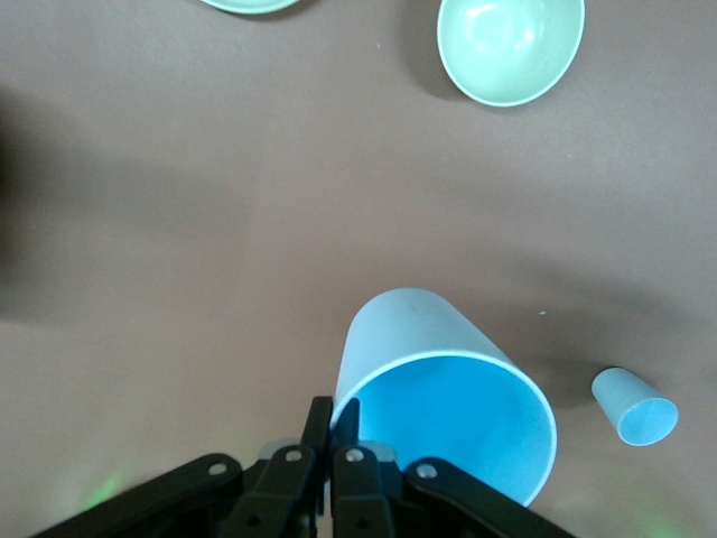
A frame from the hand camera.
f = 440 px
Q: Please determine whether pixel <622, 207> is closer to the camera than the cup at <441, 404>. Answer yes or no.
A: no
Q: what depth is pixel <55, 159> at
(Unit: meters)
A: 0.462 m
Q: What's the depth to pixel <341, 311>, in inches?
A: 21.7 in
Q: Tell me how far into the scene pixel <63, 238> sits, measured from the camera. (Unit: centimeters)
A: 49.5 cm
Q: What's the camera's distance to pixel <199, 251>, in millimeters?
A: 511 mm
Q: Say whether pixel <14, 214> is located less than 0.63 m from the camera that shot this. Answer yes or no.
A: yes
